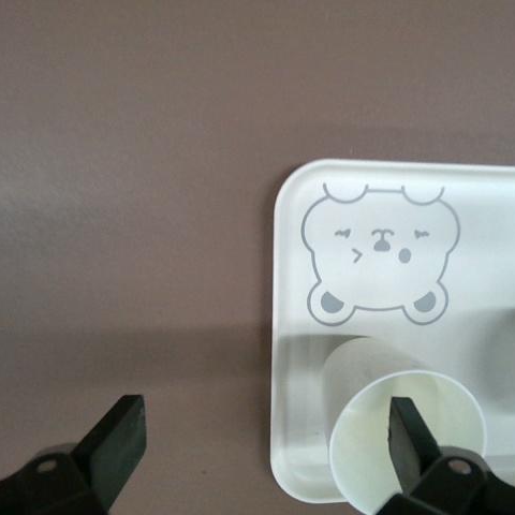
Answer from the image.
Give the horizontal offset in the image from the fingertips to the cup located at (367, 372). 4.6 centimeters to the right to line up with the cup located at (367, 372).
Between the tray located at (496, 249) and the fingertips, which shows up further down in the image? In the image, the fingertips appear further down.
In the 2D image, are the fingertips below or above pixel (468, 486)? The fingertips appear above pixel (468, 486) in the 2D image.
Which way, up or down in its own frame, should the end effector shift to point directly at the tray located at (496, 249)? To aim directly at the tray located at (496, 249), the end effector must shift, in its own frame, up.
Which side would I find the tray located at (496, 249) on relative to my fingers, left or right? My answer: right.
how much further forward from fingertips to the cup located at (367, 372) That'd be 3.7 centimeters.
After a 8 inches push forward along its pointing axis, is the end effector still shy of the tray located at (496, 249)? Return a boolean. false
